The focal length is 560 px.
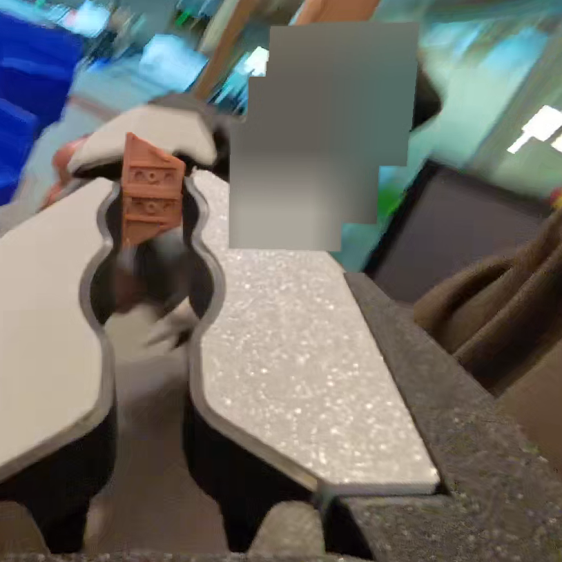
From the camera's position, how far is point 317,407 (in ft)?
0.25

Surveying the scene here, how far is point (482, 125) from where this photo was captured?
403.9 centimetres

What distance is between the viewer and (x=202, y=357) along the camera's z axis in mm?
80

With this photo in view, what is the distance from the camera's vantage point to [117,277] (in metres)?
0.26
